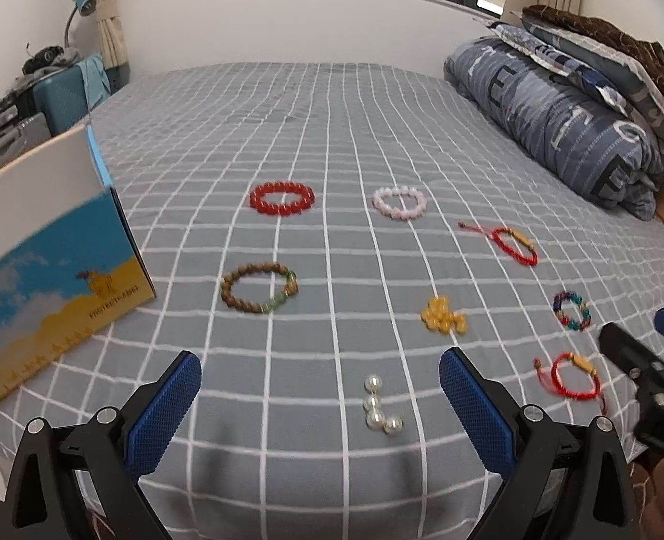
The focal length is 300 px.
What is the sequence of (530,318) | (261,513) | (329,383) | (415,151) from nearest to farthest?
(261,513) < (329,383) < (530,318) < (415,151)

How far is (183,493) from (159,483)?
1.8cm

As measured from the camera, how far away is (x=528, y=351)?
0.221 metres

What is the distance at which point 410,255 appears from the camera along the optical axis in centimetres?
29.6

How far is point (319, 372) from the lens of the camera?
0.656 ft

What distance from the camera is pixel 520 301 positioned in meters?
0.266

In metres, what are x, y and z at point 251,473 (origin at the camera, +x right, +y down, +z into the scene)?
(-0.047, 0.123, 0.144)

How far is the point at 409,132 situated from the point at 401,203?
0.370 meters

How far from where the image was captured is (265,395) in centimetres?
18.3

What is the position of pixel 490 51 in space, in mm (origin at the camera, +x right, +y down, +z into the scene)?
(577, -779, 728)

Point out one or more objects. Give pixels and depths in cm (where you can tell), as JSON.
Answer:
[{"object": "grey checked bedspread", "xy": [322, 116], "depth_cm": 65.3}, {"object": "pearl string", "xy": [374, 419]}, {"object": "brown wooden bracelet", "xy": [258, 288]}, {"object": "red bead bracelet", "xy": [282, 198]}, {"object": "pink bead bracelet", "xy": [400, 201]}]

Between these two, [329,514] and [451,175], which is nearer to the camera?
[329,514]

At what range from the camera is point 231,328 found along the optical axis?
0.727ft

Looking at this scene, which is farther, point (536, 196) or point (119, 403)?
point (536, 196)

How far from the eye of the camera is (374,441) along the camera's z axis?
162 millimetres

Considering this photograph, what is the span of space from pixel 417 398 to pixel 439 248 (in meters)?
0.177

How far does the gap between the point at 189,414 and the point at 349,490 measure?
115mm

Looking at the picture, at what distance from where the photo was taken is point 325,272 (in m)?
0.270
